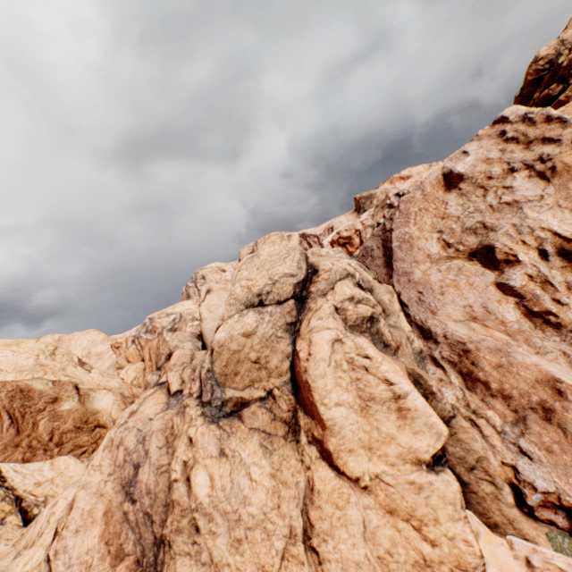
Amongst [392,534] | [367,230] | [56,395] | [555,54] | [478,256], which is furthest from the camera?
[367,230]

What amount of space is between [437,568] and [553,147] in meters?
8.18

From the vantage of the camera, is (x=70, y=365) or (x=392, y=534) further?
(x=70, y=365)

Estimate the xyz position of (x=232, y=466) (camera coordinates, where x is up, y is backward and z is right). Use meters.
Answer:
(-3.62, -5.74, -1.07)

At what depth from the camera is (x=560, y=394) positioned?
4.99 m

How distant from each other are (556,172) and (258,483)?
28.8 ft

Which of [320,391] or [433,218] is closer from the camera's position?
[320,391]

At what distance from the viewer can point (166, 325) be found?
5659 centimetres

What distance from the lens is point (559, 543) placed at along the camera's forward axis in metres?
4.55

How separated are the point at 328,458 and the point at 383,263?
554 centimetres

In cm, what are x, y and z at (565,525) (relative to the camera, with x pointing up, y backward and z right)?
(-382, -457, 446)

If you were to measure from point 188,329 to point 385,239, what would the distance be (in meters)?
49.2

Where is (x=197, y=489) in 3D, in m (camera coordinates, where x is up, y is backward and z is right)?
(-4.06, -5.71, -1.76)

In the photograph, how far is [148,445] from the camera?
7.05m

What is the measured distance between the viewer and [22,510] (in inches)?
818

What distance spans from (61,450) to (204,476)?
3017 centimetres

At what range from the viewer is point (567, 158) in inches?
235

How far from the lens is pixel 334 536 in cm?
447

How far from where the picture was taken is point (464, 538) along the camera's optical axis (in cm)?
374

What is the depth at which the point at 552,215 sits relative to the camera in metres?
5.91

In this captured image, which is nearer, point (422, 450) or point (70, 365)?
point (422, 450)

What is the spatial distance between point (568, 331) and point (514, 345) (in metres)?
0.90

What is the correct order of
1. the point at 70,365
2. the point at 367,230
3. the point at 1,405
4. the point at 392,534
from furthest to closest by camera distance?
the point at 367,230
the point at 70,365
the point at 1,405
the point at 392,534
